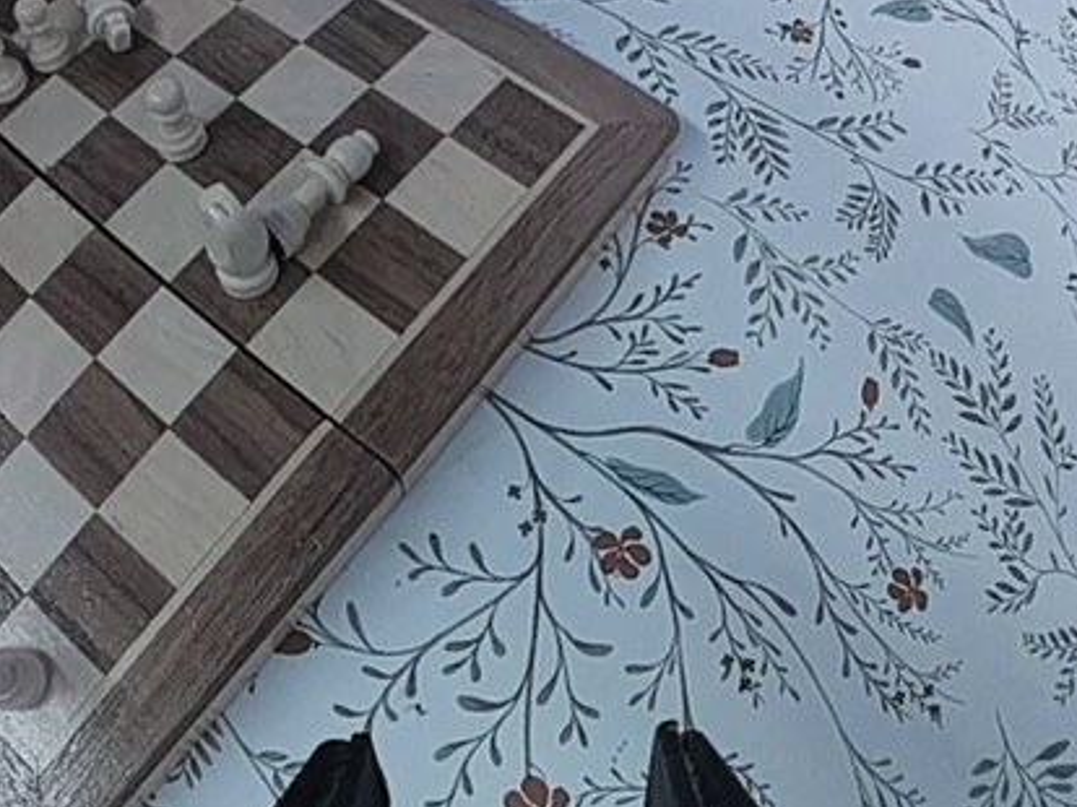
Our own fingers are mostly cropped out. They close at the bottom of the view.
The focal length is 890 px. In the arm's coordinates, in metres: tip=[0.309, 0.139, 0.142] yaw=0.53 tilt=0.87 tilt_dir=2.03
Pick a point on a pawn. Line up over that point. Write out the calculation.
Pawn: pixel (1, 71)
Where the gripper would land: (471, 731)
Offset right in the picture: about -0.155 m
Offset up in the picture: about 0.190 m
Picture right, in the arm's axes = (cos(yaw), sin(yaw)) = (cos(0.53), sin(0.53)) = (0.863, 0.506)
Picture up, in the arm's axes = (-sin(yaw), cos(yaw)) = (-0.506, 0.863)
Move = offset right * picture right + offset up * picture up = -0.155 * (0.863, 0.506) + 0.190 * (-0.506, 0.863) = (-0.230, 0.086) m
New position = tip + move = (0.309, 0.139) + (-0.230, 0.086) = (0.079, 0.225) m
Length of the move = sqrt((-0.230)^2 + 0.086^2) = 0.246 m
Lined up to begin with (within 0.02 m)? 0.246 >= 0.02, so no
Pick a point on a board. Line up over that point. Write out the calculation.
Board: pixel (97, 462)
Where the gripper would land: (471, 731)
Offset right in the picture: about -0.098 m
Offset up in the picture: about 0.066 m
Picture right, in the arm's axes = (cos(yaw), sin(yaw)) = (cos(0.53), sin(0.53)) = (0.863, 0.506)
Picture up, in the arm's axes = (-sin(yaw), cos(yaw)) = (-0.506, 0.863)
Move = offset right * picture right + offset up * picture up = -0.098 * (0.863, 0.506) + 0.066 * (-0.506, 0.863) = (-0.118, 0.007) m
New position = tip + move = (0.309, 0.139) + (-0.118, 0.007) = (0.191, 0.146) m
Length of the move = sqrt((-0.118)^2 + 0.007^2) = 0.118 m
Lined up to begin with (within 0.02 m)? 0.118 >= 0.02, so no
